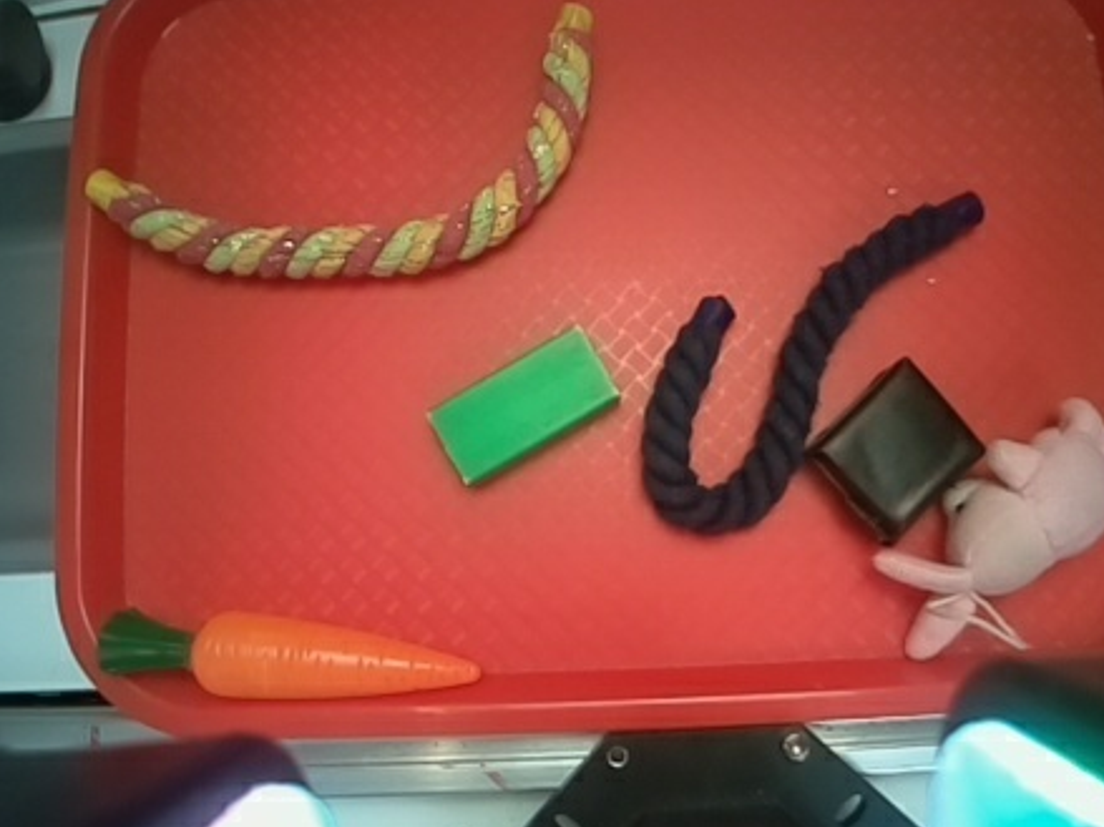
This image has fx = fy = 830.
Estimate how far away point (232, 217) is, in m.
0.285
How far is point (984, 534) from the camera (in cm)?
25.8
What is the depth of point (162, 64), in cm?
29.0
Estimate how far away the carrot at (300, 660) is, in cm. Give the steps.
Actual span ≈ 11.9 cm
Edges: (100, 645), (478, 674)
Span in pixels = √((478 - 100)² + (674 - 645)²) = 379 px
Depth = focal length · actual span / span in pixels = 830 · 11.9 / 379 = 26.1 cm
